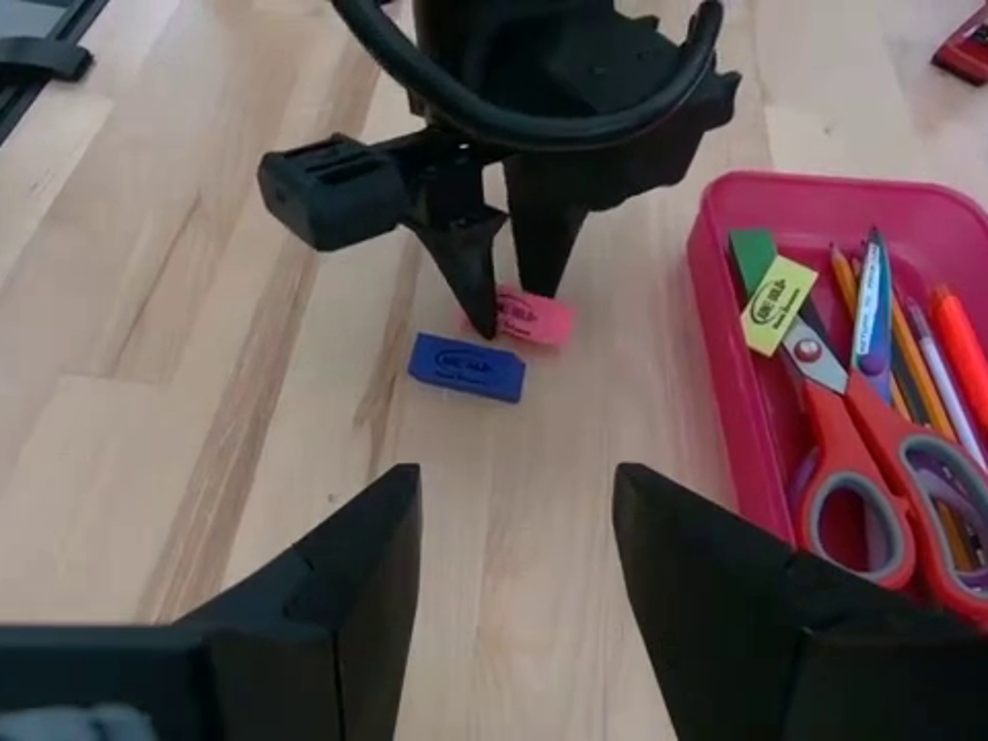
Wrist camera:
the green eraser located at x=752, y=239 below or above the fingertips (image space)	above
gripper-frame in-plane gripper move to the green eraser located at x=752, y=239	13.6 centimeters right / 0.3 centimeters up
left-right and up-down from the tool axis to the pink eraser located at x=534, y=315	2.6 centimeters right / 2.7 centimeters down
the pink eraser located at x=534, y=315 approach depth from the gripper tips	20.2 centimeters
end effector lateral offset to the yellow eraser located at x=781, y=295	13.7 centimeters right
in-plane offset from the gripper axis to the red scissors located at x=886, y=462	15.5 centimeters right / 6.5 centimeters down
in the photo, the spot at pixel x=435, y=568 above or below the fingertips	below
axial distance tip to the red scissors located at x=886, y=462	13.1 centimeters
